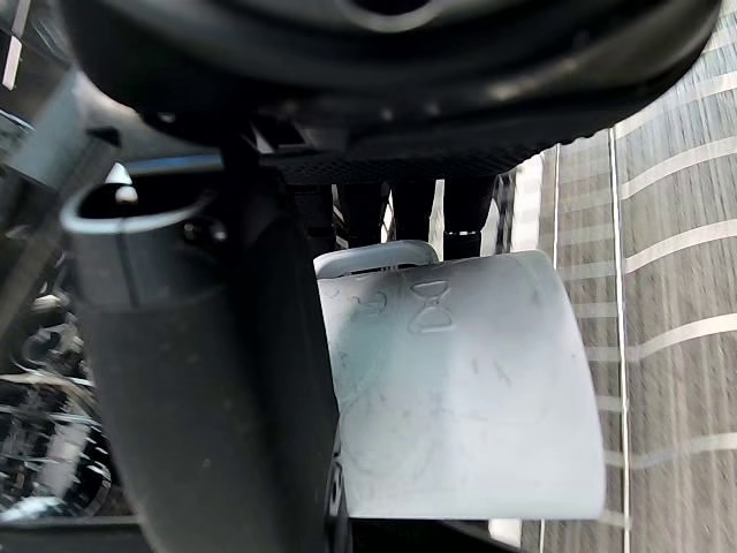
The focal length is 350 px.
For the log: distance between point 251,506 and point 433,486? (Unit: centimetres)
4.2
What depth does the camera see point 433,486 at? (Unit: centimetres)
7.7
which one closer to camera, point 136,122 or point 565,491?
point 136,122
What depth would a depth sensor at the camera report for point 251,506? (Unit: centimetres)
5.2
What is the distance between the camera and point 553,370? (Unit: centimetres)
7.8
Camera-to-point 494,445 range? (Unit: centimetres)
7.6
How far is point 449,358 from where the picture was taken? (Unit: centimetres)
8.4
